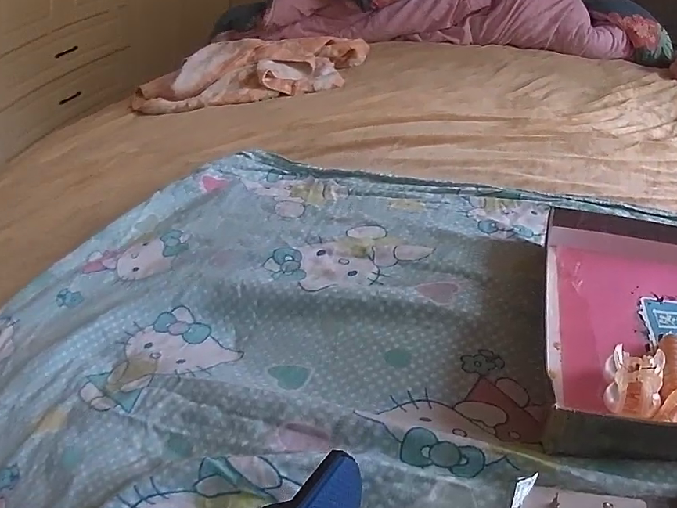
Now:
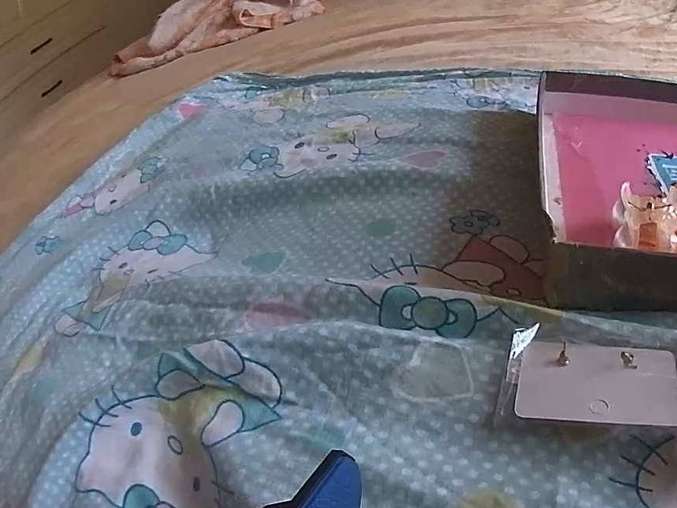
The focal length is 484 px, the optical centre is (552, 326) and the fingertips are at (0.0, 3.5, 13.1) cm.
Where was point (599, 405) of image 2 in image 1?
out of view
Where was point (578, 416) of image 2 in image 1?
out of view
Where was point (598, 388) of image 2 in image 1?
out of view
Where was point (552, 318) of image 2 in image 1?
[549, 469]
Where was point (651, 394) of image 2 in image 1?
out of view
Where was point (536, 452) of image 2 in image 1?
out of view
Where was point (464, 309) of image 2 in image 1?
[475, 455]
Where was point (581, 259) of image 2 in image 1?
[576, 422]
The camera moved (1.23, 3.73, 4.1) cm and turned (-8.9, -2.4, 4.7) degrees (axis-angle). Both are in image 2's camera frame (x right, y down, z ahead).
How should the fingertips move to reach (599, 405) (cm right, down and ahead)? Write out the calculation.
Same point in image 1: out of view, so can't triangulate
Depth ≈ 18.0 cm
Right of the camera = (x − centre x) × depth ÷ focal length = (599 − 552) × 18.0 ÷ 484 = 1.7 cm
Down from the camera = (y − centre y) × depth ÷ focal length = (405 − 326) × 18.0 ÷ 484 = 2.9 cm
From the fingertips = (right, down, depth) − fingertips = (1.7, 2.9, 18.0) − (0.0, 3.5, 13.1) = (1.7, -0.6, 4.9) cm
Between the fingers? no
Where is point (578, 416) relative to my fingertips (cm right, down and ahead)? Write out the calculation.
Same point in image 1: out of view, so can't triangulate
Depth ≈ 17.7 cm
Right of the camera = (x − centre x) × depth ÷ focal length = (578 − 552) × 17.7 ÷ 484 = 1.0 cm
Down from the camera = (y − centre y) × depth ÷ focal length = (416 − 326) × 17.7 ÷ 484 = 3.3 cm
From the fingertips = (right, down, depth) − fingertips = (1.0, 3.3, 17.7) − (0.0, 3.5, 13.1) = (1.0, -0.2, 4.6) cm
Between the fingers? no
